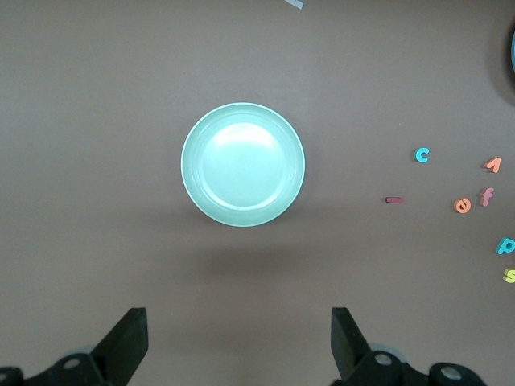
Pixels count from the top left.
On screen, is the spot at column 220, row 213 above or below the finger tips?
above
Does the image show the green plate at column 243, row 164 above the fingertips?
yes
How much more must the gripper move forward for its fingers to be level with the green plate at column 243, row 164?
0.361 metres
